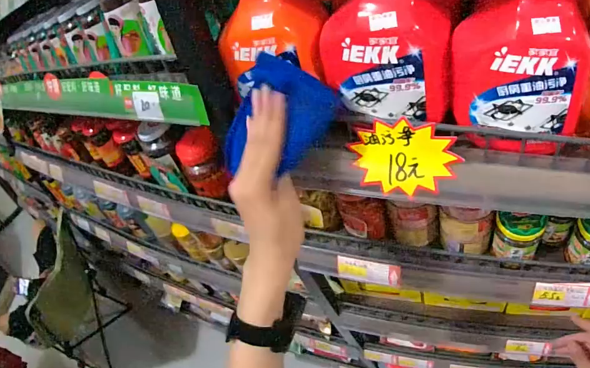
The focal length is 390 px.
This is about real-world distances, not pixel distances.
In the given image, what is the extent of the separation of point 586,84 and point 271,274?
12.62 inches

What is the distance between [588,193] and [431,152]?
0.163 m

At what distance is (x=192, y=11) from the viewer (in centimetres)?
34.9

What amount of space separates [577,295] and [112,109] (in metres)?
0.681

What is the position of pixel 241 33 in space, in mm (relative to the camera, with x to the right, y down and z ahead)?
(-57, -136, 341)

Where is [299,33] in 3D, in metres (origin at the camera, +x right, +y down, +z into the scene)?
(-0.002, -0.133, 0.329)

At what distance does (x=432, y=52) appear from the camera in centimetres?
28.3

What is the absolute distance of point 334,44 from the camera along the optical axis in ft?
1.042

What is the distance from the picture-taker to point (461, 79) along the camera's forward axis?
11.25 inches

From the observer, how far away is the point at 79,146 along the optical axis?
776mm

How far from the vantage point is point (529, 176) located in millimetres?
306

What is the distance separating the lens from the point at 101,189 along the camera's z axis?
773mm

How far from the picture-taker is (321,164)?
1.282ft

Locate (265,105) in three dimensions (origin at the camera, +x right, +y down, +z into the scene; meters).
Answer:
(-0.029, -0.070, 0.352)

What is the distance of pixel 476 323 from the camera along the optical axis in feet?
2.095
